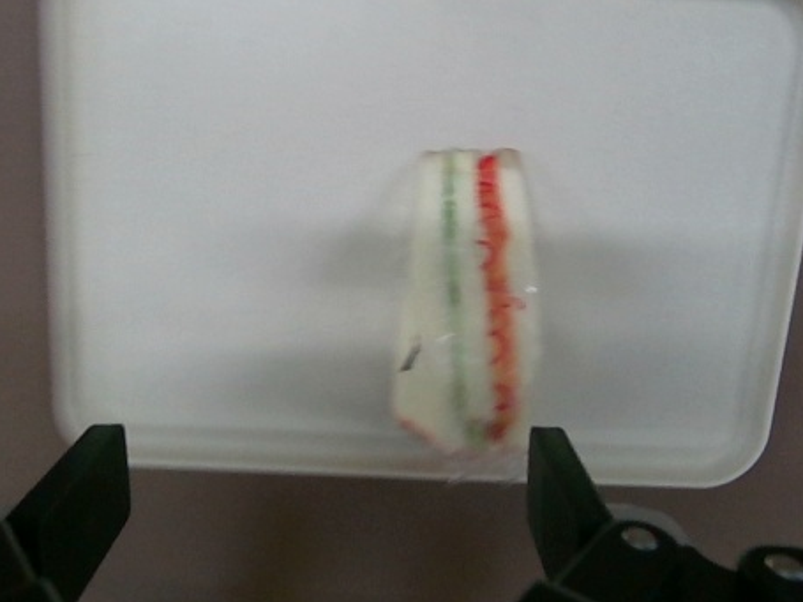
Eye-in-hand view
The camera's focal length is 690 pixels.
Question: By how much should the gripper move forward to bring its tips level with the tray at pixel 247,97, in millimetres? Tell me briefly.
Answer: Close to 187 mm.

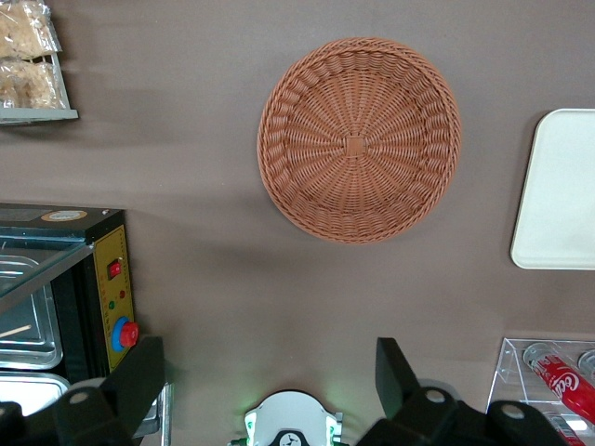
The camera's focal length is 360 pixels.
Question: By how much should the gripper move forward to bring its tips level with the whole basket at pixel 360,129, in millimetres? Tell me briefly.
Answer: Close to 415 mm.

